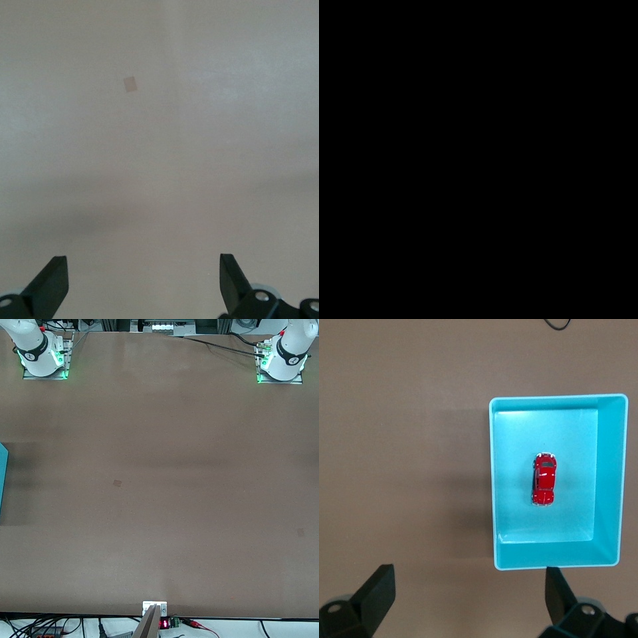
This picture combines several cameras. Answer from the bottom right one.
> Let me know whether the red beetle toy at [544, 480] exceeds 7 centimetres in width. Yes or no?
no
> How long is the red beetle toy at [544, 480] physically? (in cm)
11 centimetres
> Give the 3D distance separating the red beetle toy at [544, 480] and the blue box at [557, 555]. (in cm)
16 centimetres
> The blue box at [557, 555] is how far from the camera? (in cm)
53 centimetres
